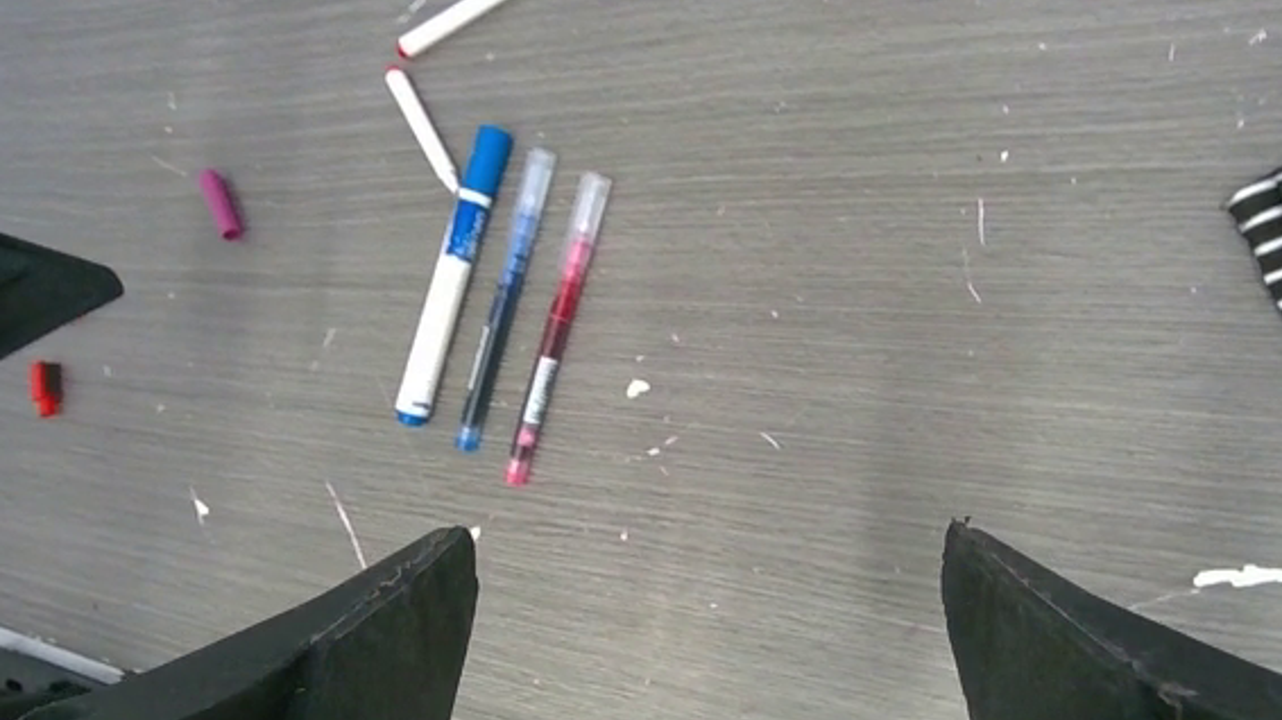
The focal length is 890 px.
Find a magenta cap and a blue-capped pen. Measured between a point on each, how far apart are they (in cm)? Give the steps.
Magenta cap: pixel (214, 186), depth ≈ 48.9 cm
Blue-capped pen: pixel (540, 161), depth ≈ 40.1 cm
Gap across the image ≈ 19.9 cm
Depth gap = 48.9 - 40.1 = 8.8 cm
Straight-line distance = √(gap across the image² + depth gap²) = √(19.9² + 8.8²) = 21.8 cm
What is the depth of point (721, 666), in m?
0.356
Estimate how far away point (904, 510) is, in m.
0.330
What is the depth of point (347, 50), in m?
0.465
